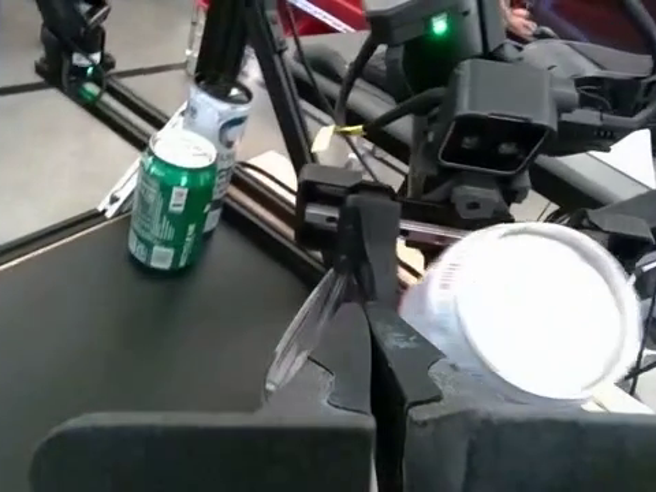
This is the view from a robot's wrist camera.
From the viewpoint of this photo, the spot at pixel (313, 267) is 491mm away.
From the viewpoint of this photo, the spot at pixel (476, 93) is 209mm away.
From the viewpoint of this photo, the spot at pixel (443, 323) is 148mm away.
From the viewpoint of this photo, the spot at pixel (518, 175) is 237mm away.
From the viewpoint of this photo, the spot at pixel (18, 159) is 1631mm away.
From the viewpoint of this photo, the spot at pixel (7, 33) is 2229mm away.
